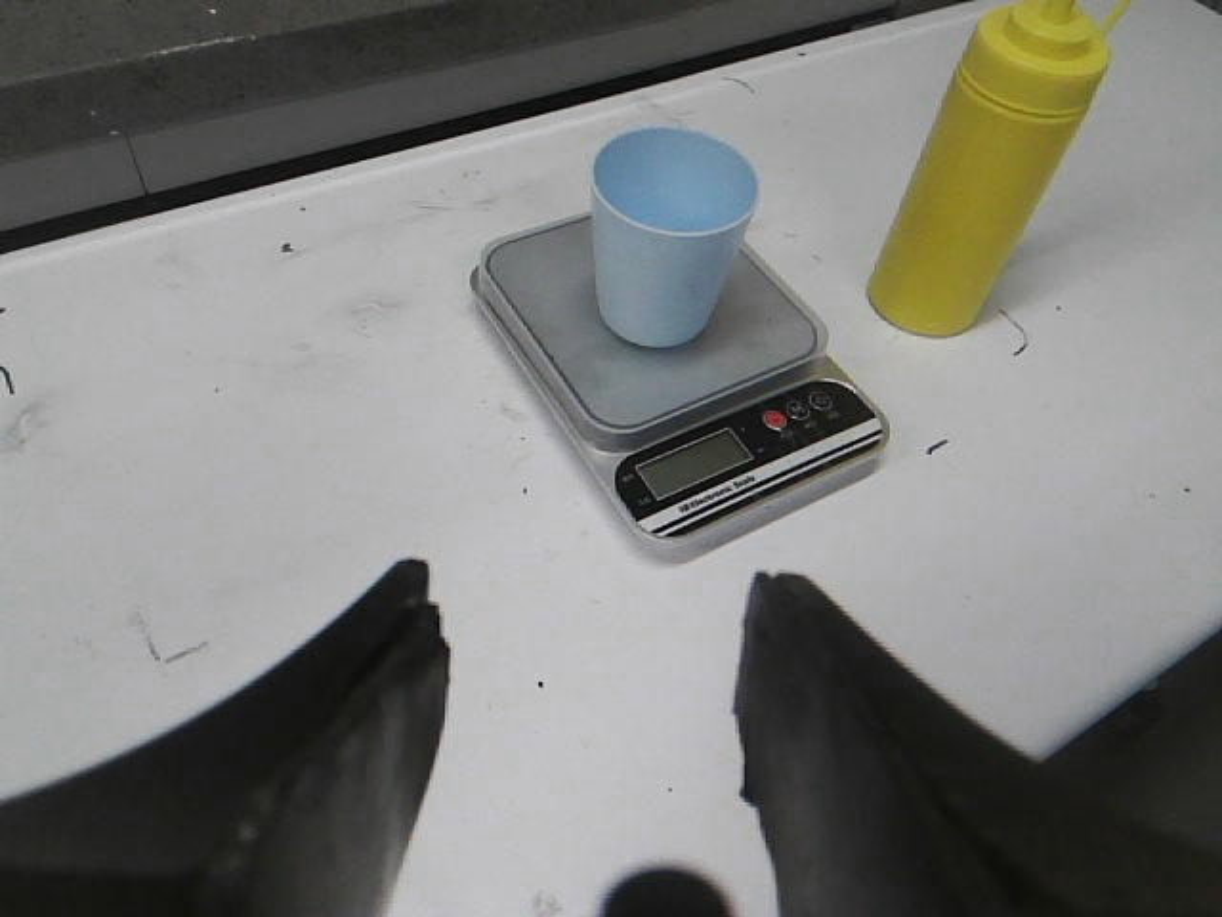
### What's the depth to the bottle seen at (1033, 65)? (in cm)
The depth is 41.2cm.

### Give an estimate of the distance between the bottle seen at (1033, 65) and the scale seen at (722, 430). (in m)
About 0.210m apart.

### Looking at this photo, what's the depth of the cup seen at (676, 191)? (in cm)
45.1cm or so.

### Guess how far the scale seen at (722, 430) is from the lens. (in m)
I'd say 0.449m.

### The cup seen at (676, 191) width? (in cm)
6.6cm wide.

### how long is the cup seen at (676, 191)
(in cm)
10.0cm or so.

